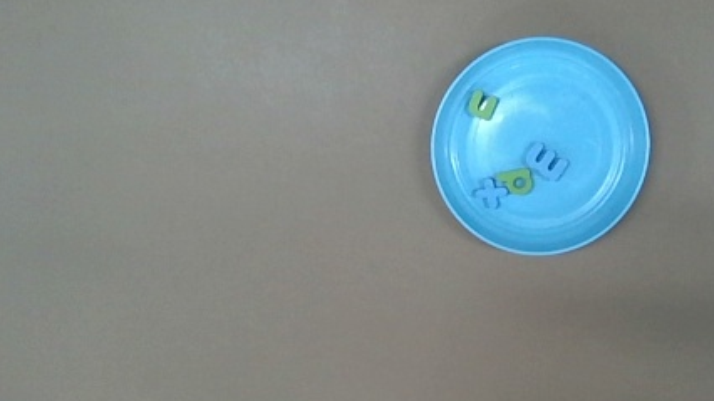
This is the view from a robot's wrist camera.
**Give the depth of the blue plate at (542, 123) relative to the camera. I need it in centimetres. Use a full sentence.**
Measured from the camera, the blue plate at (542, 123) is 61.4 centimetres away.

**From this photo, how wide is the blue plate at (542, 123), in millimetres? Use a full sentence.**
The blue plate at (542, 123) is approximately 200 millimetres in width.

